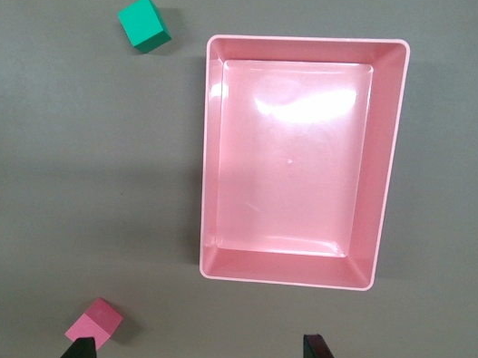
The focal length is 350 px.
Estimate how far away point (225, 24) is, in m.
0.508
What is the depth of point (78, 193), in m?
0.598
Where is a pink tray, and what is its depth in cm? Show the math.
Location: (366, 175)
Endpoints: (299, 284), (308, 38)
Size in pixels = √((308 − 299)² + (284 − 38)²) = 246 px
Physical size ≈ 32.4 cm
Distance = focal length × physical size / size in pixels = 350 × 32.4 / 246 = 46.1 cm
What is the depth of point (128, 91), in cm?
54.7
